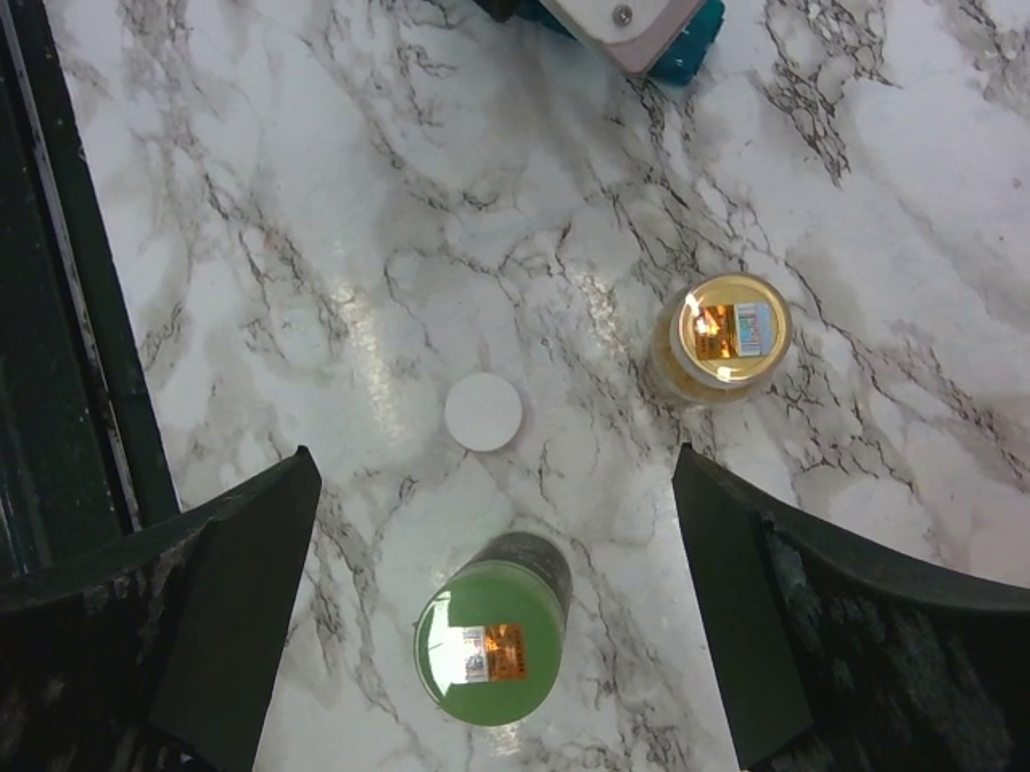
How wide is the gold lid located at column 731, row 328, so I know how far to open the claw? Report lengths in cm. I'd estimate 4.0 centimeters.
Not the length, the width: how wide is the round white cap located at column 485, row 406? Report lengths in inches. Around 1.5 inches across.
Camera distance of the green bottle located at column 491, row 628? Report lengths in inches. It's about 8.1 inches away.
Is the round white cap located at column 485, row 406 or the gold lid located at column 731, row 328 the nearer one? The gold lid is nearer.
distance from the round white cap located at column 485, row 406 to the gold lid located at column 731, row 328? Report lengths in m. 0.133 meters
